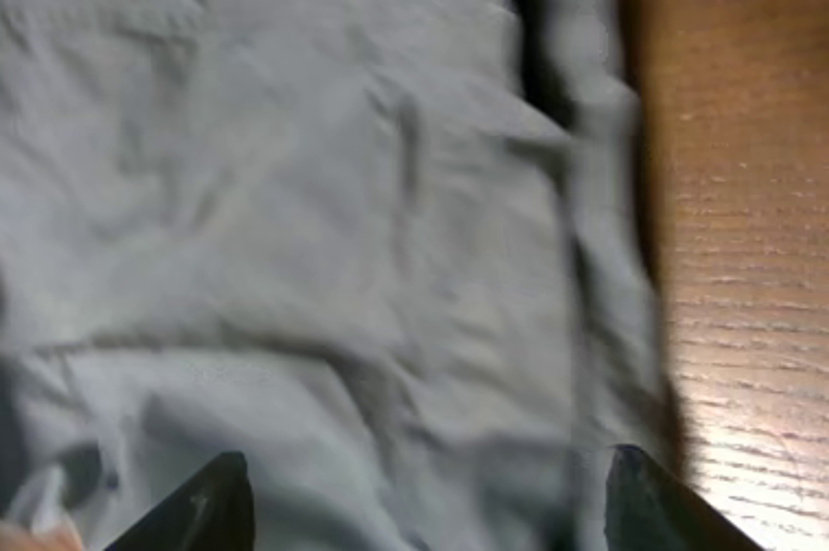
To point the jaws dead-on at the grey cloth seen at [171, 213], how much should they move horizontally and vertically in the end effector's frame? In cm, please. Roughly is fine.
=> Left: 11 centimeters, down: 4 centimeters.
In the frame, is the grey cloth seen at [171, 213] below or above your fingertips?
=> Above.
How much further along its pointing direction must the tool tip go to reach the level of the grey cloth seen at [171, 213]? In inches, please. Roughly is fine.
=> 8 inches.
